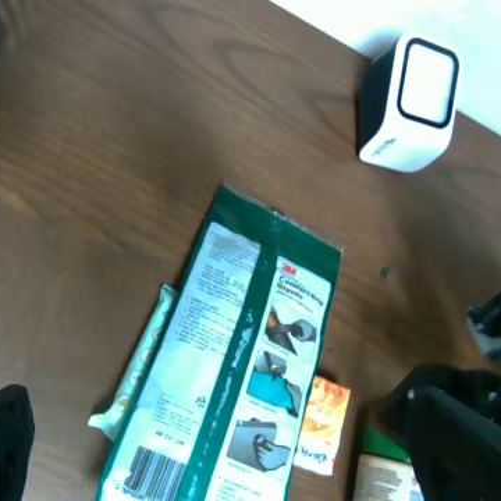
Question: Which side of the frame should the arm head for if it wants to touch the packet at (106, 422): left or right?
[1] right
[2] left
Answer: [2]

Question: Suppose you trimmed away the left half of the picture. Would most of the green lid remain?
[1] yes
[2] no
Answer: [1]

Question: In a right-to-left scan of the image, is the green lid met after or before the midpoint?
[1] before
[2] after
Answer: [1]

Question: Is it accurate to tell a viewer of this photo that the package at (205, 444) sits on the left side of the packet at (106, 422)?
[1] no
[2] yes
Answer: [1]

